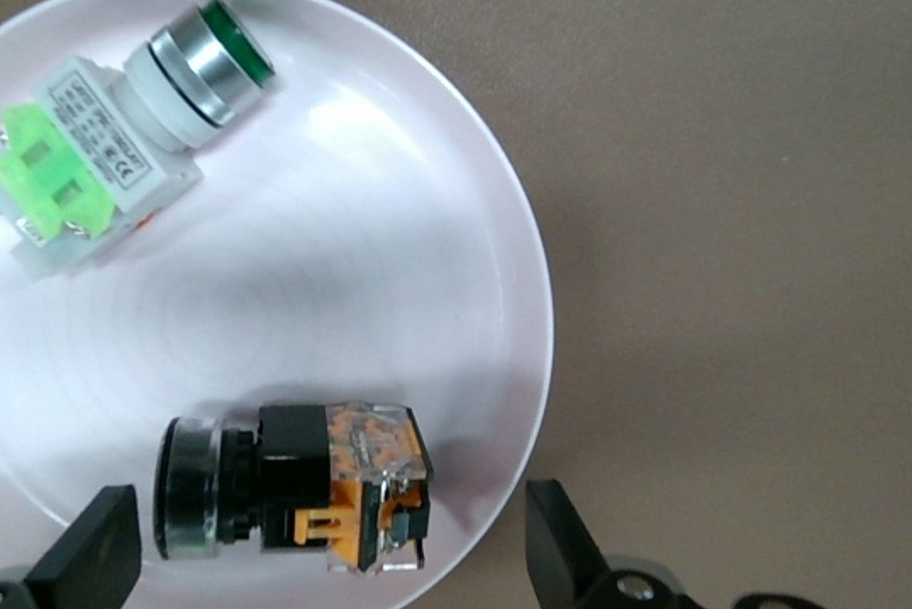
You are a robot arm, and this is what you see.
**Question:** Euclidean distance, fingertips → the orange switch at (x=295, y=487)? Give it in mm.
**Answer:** Close to 11 millimetres.

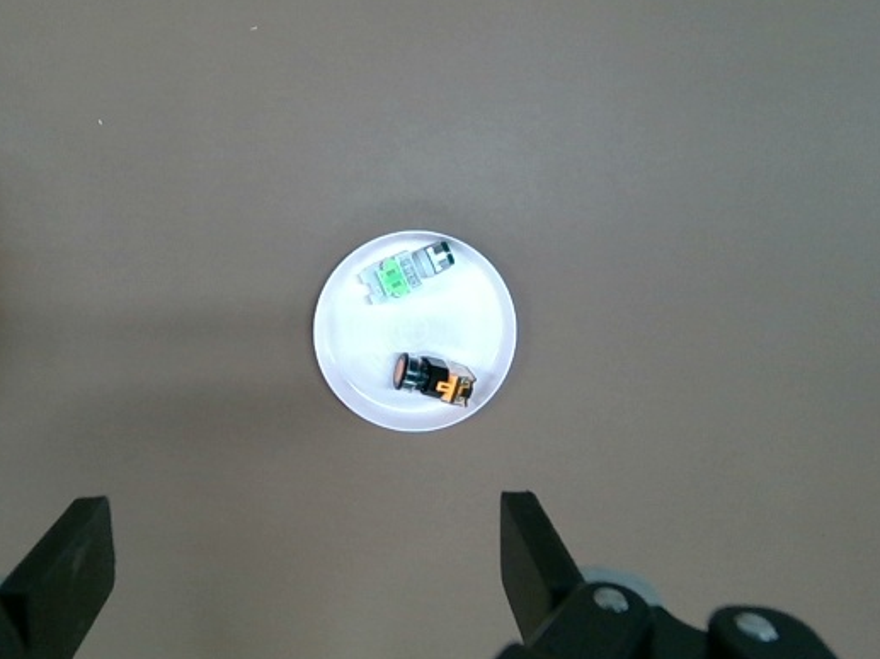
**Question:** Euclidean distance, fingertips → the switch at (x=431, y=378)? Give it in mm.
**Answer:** Close to 431 millimetres.

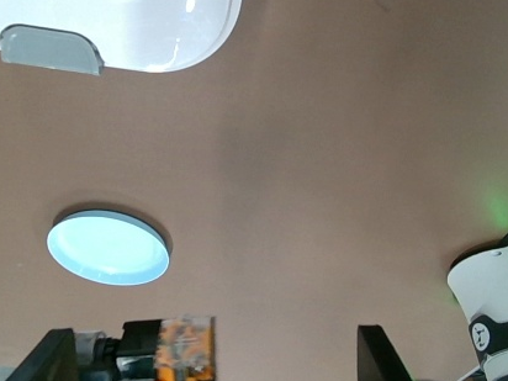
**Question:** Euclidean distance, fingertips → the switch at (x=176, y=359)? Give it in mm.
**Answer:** Close to 35 millimetres.

